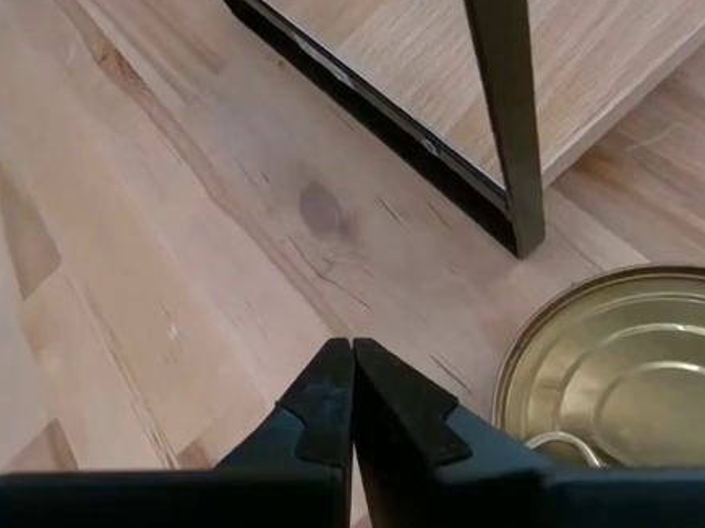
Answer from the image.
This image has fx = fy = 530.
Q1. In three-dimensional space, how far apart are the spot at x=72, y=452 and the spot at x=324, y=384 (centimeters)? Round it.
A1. 20 cm

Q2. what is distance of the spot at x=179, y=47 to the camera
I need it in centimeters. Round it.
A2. 29 cm

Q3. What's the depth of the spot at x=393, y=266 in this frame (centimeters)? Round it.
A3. 20 cm

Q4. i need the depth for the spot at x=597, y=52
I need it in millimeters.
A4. 156 mm

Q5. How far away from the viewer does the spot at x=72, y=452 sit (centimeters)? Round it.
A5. 22 cm

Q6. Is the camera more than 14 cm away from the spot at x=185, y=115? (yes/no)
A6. yes

